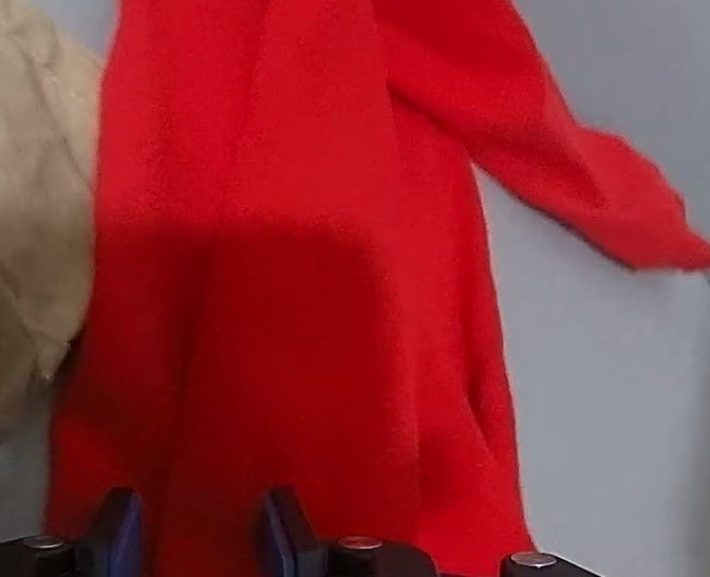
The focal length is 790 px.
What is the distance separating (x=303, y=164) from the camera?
0.641 feet

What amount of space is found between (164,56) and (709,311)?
406mm

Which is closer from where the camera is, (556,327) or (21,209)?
(21,209)

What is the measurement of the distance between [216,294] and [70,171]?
0.04 metres

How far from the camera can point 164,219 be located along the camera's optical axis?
0.607 feet

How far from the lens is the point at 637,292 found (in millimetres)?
401

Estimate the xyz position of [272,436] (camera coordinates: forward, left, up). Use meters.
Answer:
(0.166, 0.017, -0.032)

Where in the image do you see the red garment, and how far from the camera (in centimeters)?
(281, 172), 19.4 centimeters

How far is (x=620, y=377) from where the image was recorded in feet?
1.14

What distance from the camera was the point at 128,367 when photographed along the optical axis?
16.6cm

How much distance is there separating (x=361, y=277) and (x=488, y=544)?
9.5cm

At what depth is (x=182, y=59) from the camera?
0.698 feet

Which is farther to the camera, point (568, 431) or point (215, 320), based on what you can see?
point (568, 431)

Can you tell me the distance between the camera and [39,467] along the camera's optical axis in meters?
0.15

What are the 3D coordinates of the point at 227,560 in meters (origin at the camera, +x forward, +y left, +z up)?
(0.150, 0.025, -0.055)

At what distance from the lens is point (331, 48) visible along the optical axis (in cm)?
21.3

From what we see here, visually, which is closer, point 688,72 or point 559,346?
point 559,346

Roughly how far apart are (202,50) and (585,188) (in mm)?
202
